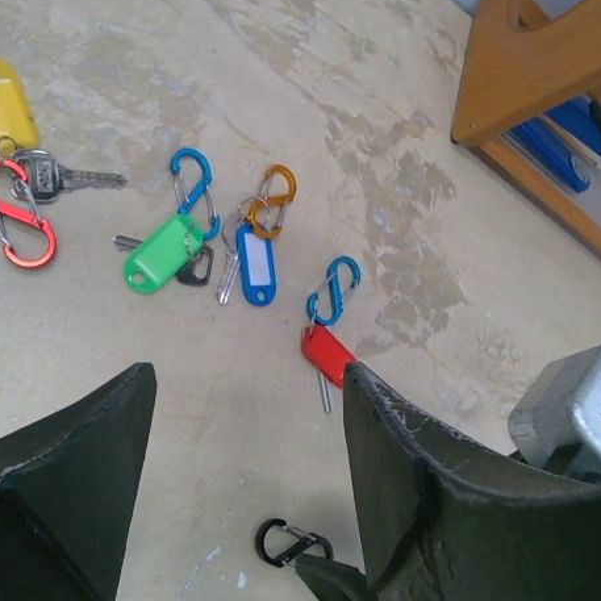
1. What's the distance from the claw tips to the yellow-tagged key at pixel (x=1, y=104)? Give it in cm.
18.3 centimetres.
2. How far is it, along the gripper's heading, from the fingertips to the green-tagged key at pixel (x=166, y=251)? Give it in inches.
4.2 inches.
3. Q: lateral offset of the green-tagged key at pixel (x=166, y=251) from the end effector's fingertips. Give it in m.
Left 0.047 metres.
